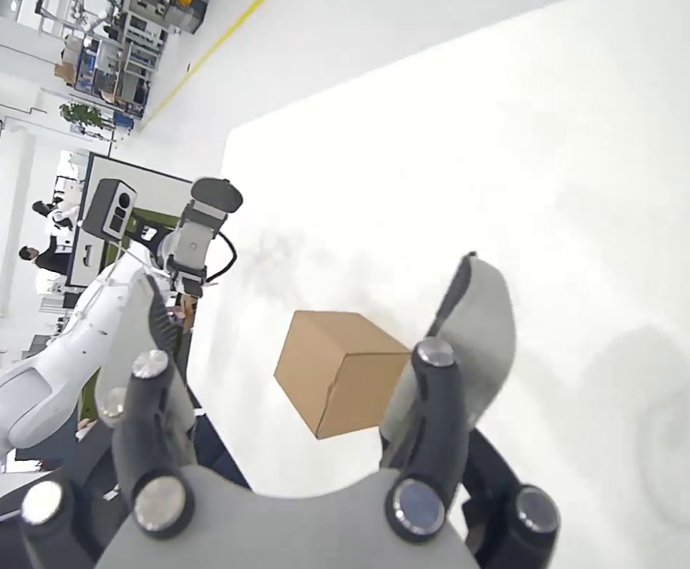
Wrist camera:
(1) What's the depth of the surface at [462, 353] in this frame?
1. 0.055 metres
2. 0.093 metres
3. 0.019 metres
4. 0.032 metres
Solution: 2
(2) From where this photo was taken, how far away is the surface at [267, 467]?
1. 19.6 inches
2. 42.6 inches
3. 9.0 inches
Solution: 1
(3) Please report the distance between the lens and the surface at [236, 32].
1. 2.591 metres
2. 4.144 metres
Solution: 1
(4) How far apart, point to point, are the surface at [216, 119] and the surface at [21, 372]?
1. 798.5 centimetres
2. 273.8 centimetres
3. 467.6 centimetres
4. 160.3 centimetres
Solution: 2
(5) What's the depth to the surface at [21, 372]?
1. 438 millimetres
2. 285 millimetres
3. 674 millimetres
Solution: 1
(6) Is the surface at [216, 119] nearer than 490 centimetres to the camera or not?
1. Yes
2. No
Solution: 1
